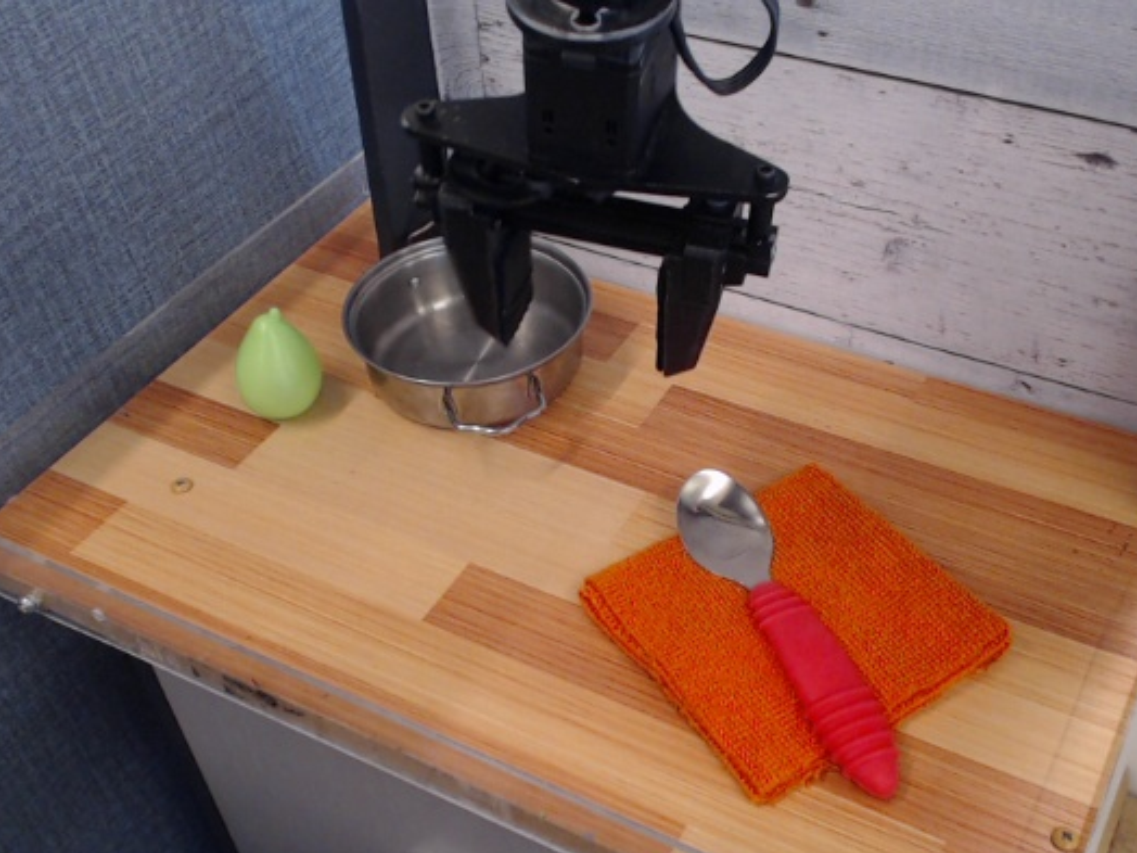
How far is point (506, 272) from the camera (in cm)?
37.5
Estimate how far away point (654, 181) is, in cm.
33.4
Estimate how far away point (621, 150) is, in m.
0.326
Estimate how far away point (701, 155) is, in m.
0.340
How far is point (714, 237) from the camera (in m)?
0.343
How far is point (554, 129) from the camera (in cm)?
32.6
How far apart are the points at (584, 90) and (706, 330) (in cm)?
7.8
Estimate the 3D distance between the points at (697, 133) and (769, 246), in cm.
3.5
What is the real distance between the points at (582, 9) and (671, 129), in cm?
5.5
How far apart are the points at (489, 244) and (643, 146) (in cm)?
5.2
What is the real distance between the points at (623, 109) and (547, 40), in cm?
2.7
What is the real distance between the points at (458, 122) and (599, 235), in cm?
4.7
